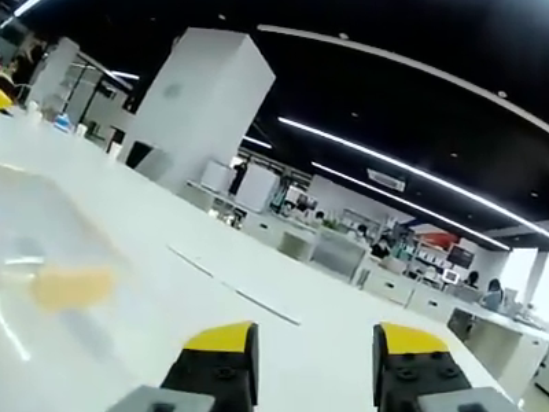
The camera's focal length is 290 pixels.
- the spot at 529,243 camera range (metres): 3.77
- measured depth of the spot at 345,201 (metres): 4.63
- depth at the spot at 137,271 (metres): 0.37
